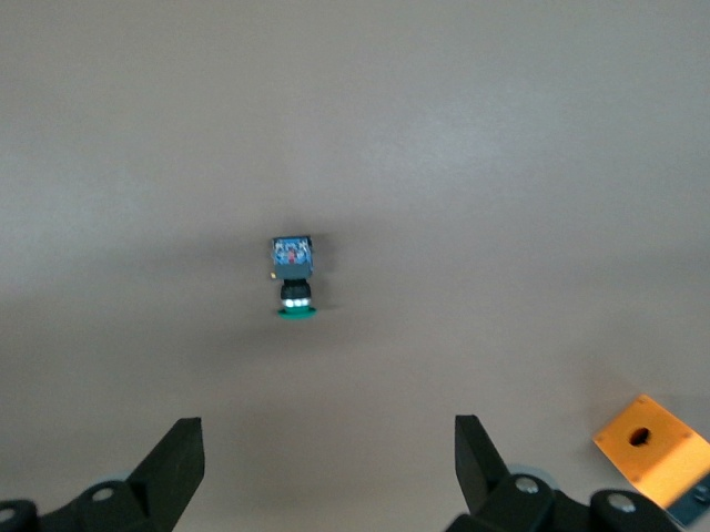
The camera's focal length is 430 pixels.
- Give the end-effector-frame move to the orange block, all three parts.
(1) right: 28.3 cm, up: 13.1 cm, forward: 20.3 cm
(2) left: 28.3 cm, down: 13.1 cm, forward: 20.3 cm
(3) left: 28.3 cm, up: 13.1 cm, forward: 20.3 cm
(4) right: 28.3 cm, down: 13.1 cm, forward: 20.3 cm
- 4
